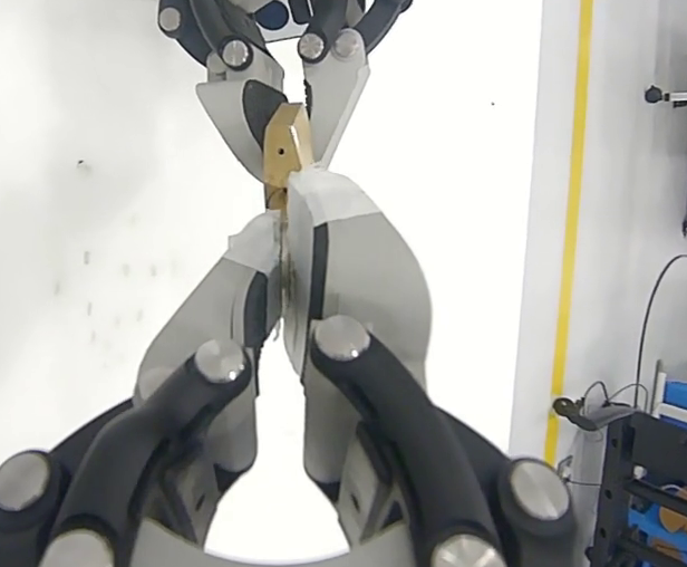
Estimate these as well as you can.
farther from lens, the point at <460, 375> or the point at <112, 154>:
point at <460, 375>
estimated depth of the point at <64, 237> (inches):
10.6
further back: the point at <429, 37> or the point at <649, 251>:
point at <649, 251>
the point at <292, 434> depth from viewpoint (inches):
16.0
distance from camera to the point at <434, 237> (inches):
18.8
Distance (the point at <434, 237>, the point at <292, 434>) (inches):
8.0
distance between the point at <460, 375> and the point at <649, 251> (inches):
103.6
